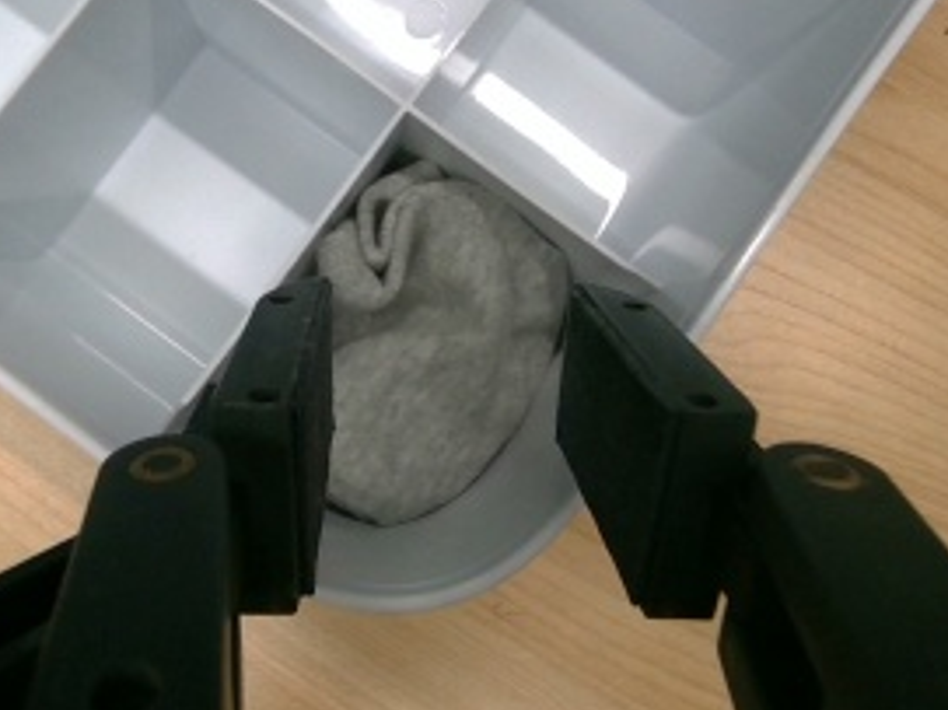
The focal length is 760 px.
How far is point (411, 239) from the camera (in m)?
0.155
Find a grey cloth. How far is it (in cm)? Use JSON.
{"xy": [446, 274], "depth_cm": 15.6}
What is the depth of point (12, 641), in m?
0.063
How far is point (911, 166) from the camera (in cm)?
20.6
